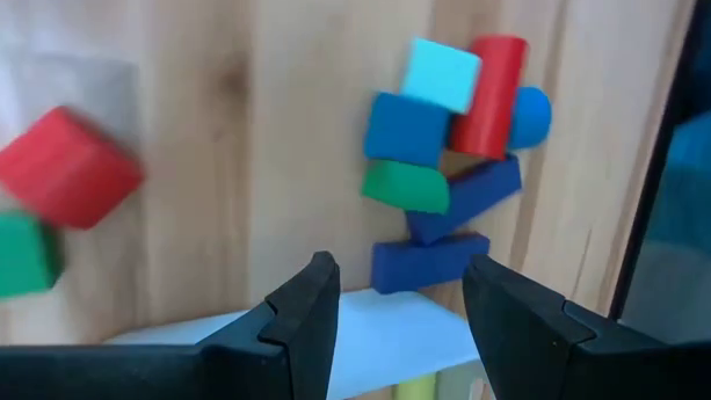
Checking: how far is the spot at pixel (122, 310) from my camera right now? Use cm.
Close to 16.5 cm.
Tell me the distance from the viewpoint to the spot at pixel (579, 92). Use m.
Close to 0.246 m.
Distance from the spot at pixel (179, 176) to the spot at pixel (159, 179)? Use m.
About 0.008 m apart.
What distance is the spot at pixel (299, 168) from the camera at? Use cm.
Roughly 18.2 cm.
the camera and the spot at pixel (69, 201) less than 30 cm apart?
yes
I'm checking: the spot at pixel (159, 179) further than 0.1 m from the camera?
yes
